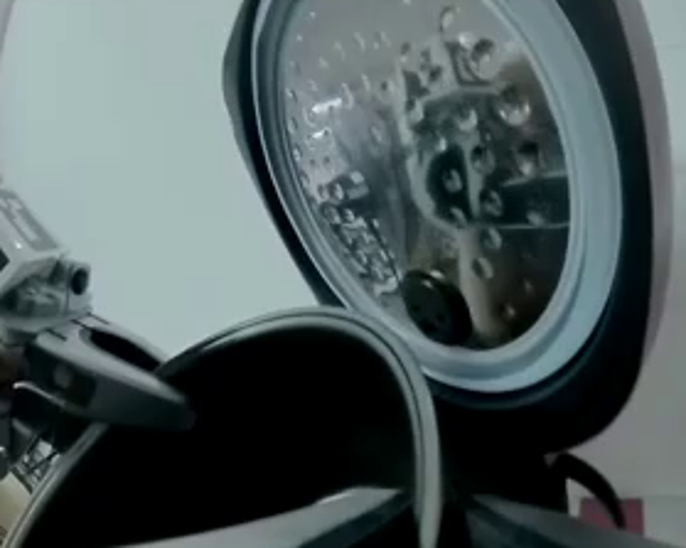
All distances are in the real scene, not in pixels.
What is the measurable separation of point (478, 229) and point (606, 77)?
0.264ft

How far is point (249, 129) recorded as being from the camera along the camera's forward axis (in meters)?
0.255

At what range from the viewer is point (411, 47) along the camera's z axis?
12.5 cm

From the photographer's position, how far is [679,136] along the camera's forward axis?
6.80 inches

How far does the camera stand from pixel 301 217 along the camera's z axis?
10.70 inches

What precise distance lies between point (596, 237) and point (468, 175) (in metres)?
0.057

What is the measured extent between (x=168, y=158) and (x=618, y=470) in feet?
2.169

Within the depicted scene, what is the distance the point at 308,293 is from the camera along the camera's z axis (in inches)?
16.73

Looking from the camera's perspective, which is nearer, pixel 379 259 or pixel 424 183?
pixel 424 183

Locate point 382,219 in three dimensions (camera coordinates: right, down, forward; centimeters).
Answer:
(2.0, -2.9, 19.7)

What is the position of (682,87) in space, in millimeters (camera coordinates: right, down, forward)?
(206, -131, 163)

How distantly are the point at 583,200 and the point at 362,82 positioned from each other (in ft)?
0.363

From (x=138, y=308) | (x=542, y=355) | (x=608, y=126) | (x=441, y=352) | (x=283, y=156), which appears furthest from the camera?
(x=138, y=308)

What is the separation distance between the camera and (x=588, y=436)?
0.367ft

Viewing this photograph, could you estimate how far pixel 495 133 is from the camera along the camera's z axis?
113mm

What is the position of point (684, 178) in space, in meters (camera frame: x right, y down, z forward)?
(0.220, -0.073, 0.177)

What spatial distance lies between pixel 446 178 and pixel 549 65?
67mm

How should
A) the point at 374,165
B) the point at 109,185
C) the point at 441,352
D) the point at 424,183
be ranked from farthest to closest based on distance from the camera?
the point at 109,185 → the point at 441,352 → the point at 374,165 → the point at 424,183

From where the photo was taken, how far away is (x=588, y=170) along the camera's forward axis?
0.268 feet

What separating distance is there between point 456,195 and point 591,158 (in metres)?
0.066

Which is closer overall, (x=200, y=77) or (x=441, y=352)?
(x=441, y=352)

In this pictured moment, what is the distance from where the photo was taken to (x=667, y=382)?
0.700ft
